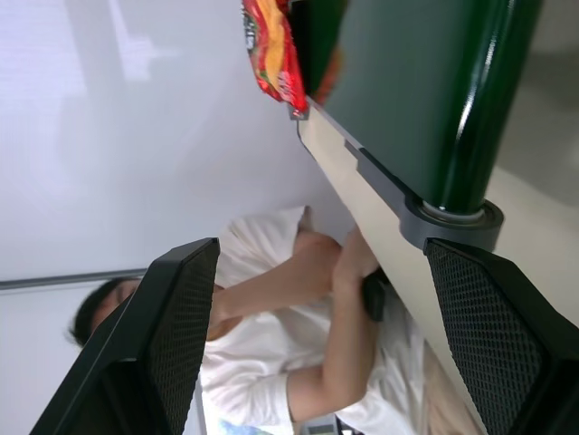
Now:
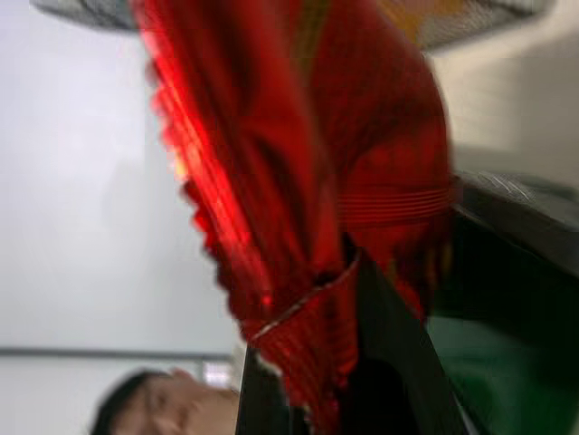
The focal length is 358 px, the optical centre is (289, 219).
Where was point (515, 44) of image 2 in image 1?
out of view
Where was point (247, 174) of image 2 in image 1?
moved
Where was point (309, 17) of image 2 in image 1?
out of view
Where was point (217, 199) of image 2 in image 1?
moved
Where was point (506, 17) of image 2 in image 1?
out of view
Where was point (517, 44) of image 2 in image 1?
out of view
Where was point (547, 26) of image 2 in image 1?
out of view
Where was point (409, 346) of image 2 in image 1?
on the gripper
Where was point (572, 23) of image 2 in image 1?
out of view
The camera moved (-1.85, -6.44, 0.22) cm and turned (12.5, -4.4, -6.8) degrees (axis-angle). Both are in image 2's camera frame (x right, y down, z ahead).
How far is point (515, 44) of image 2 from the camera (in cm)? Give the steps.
In image 1: out of view, so can't triangulate
Depth by eye ≈ 25.1 cm
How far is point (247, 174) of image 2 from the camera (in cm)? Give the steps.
In image 1: it moved, so can't triangulate
Depth by eye ≈ 5.9 cm
